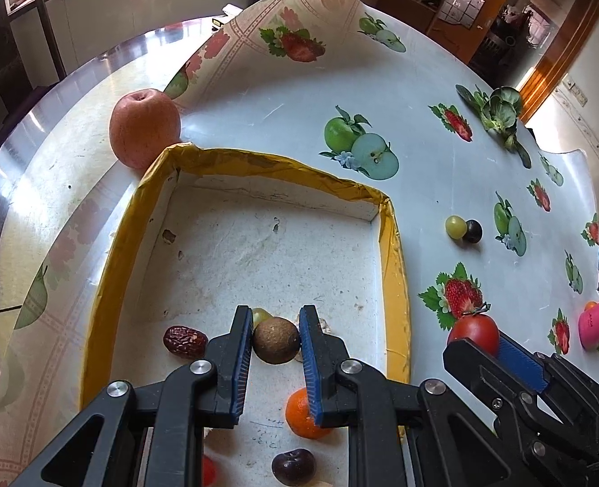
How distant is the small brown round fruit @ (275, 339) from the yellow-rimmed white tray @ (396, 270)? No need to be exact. 126 millimeters
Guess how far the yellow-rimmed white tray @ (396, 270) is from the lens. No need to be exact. 200 millimeters
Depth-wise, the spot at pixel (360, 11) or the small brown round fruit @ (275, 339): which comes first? The small brown round fruit @ (275, 339)
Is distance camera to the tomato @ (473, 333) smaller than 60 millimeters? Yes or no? No
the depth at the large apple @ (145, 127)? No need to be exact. 188 millimeters
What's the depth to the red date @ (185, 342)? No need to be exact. 153 millimeters
